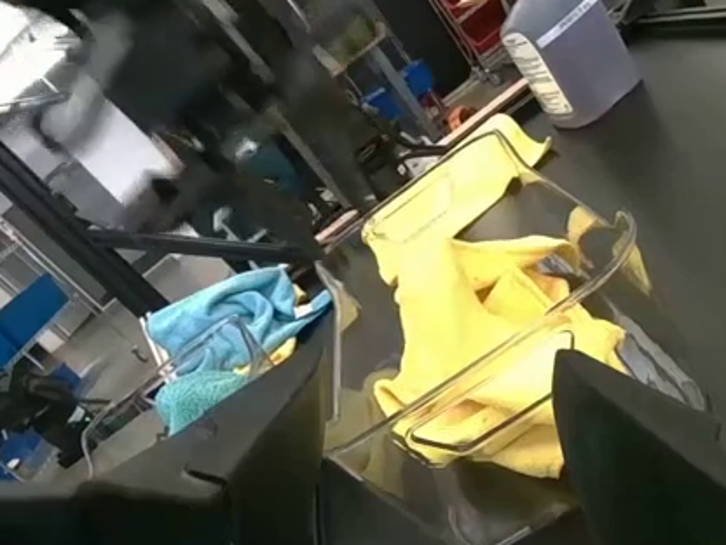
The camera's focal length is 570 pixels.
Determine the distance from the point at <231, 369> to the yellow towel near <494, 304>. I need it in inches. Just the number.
8.6
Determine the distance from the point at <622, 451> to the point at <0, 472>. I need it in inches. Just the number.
167.2
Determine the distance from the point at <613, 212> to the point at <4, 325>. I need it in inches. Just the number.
194.8
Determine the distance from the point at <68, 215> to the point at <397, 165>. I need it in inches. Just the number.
17.0
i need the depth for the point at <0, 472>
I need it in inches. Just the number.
137.6
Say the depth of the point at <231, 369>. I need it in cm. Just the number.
42.4
